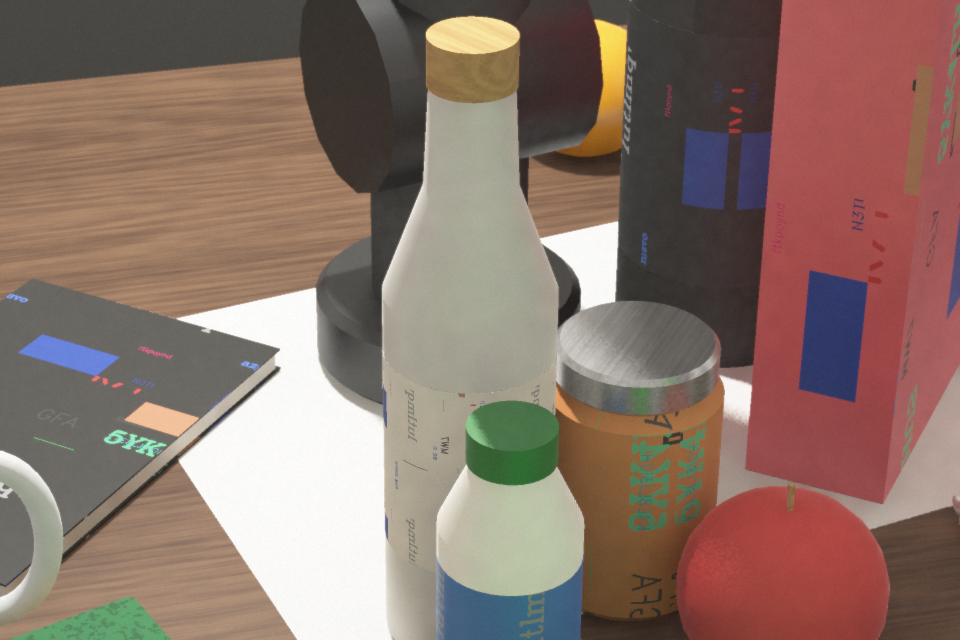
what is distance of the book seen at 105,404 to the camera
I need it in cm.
96.7
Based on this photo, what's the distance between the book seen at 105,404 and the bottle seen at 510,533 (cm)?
27.7
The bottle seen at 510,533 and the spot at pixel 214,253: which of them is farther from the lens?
spot at pixel 214,253
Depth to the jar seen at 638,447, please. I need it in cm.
81.5
